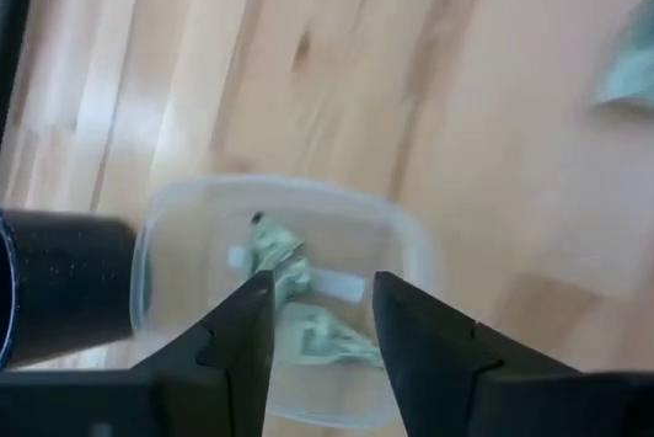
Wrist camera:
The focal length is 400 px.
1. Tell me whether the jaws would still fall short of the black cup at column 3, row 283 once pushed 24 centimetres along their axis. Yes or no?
No.
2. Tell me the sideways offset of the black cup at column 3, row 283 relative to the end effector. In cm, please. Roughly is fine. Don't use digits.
Left by nineteen centimetres.
